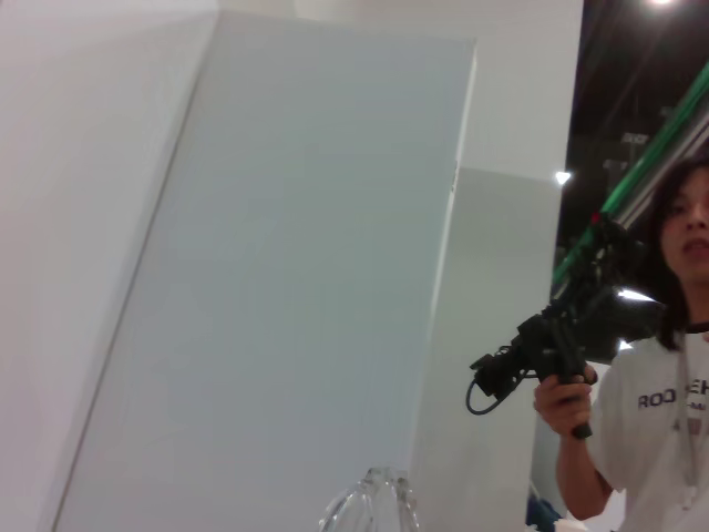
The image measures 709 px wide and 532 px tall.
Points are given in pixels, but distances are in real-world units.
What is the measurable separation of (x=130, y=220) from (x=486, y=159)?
1.486 metres

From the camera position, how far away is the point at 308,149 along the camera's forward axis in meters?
0.933

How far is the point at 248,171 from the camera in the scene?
92.3 cm

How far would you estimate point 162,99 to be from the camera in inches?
34.82

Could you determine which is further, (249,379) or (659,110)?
(659,110)

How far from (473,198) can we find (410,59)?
3.759 feet

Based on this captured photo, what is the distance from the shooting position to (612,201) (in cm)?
482.7

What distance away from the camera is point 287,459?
31.70 inches

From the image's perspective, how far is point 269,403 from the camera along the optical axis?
0.826m

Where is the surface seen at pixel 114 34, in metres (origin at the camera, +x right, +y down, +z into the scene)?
(-0.256, -0.258, 0.752)

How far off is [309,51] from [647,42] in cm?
400.1

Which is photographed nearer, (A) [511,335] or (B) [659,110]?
(A) [511,335]

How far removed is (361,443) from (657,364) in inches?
26.00

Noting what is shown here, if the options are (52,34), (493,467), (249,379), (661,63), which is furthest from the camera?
(661,63)

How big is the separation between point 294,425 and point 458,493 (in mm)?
1121

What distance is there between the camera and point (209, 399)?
0.829 meters

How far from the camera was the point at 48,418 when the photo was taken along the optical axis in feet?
2.423

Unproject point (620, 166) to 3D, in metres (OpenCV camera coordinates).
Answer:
(2.122, -0.793, 5.279)

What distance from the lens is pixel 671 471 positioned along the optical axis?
1.133 meters

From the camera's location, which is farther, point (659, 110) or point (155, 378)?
point (659, 110)

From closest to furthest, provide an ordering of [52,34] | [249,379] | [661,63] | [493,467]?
1. [52,34]
2. [249,379]
3. [493,467]
4. [661,63]

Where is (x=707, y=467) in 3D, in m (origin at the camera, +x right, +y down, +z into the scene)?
(0.577, 0.318, 1.092)

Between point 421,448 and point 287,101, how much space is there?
46.36 inches
